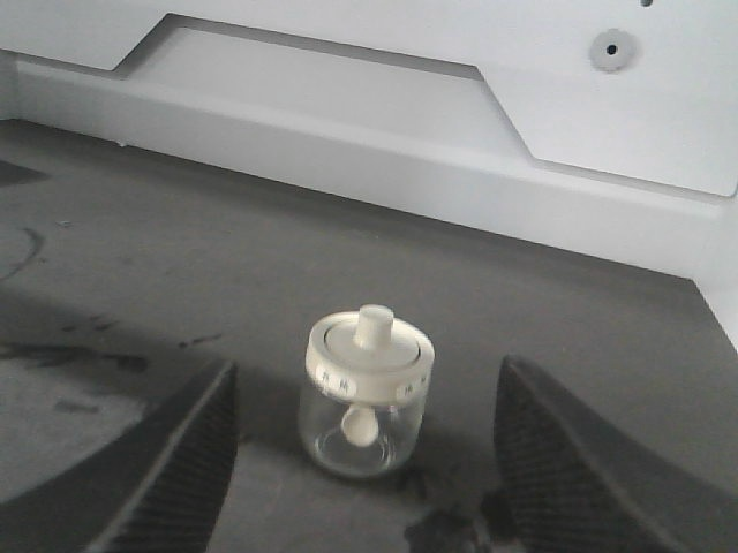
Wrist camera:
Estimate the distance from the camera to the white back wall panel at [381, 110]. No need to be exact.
approximately 882 mm
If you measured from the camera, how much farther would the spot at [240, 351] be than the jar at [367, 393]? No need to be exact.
approximately 146 mm
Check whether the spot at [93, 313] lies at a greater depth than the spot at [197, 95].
nope
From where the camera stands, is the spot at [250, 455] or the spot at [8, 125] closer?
the spot at [250, 455]
